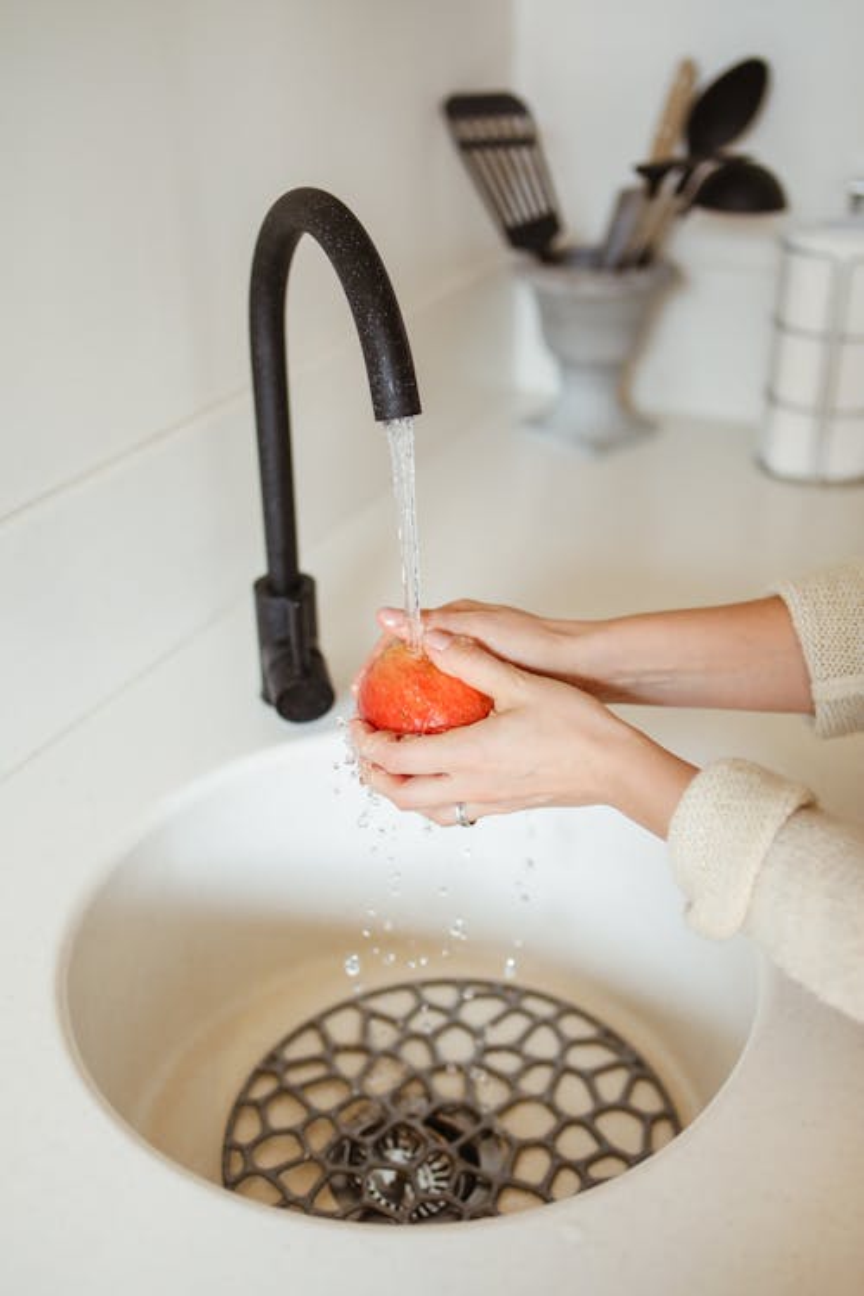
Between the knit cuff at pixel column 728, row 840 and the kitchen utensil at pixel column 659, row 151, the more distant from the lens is the kitchen utensil.
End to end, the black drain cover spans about 0.29 m.
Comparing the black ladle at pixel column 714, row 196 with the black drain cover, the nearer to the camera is the black drain cover.
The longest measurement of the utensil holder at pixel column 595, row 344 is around 0.18 m.
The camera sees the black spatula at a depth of 1.75 m.
